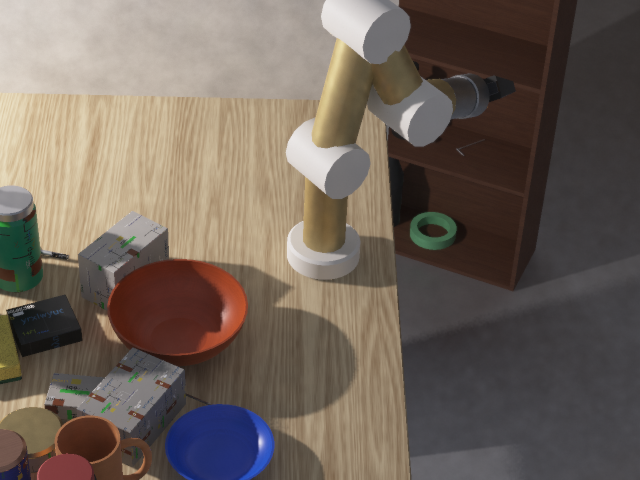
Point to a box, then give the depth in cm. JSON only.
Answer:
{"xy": [138, 399], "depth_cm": 192.4}

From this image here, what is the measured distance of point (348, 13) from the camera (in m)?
1.978

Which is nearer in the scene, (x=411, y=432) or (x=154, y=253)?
(x=154, y=253)

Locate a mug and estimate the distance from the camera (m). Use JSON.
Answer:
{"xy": [98, 445], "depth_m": 1.871}

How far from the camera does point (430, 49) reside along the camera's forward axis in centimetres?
324.2

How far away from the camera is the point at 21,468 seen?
1.780 meters

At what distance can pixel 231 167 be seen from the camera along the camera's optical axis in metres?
2.381

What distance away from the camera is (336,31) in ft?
6.570

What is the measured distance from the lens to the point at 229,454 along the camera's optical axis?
6.371 feet

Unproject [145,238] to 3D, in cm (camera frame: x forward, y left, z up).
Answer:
(212.8, 23.8, 0.2)

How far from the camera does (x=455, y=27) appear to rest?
3308 mm

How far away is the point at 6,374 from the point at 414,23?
1.568 m

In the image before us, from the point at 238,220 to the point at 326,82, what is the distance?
324mm

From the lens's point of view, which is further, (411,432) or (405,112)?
(411,432)

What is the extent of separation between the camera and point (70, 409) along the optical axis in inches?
77.46

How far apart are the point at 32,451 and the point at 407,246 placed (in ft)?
5.914

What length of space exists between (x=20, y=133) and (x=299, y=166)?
0.546 m

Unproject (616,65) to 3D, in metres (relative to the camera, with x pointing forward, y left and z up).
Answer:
(4.198, -0.798, 0.469)

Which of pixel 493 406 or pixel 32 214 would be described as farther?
pixel 493 406
